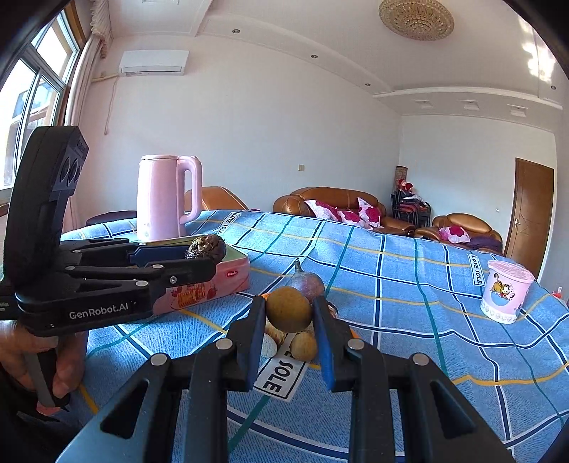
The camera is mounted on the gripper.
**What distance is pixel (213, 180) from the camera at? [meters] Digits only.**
2.309

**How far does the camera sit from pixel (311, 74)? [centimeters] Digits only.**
249.8

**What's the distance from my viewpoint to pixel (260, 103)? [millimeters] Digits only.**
2296

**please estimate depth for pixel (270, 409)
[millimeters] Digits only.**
126

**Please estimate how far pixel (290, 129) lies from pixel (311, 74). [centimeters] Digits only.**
103.2

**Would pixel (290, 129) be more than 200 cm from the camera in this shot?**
Yes

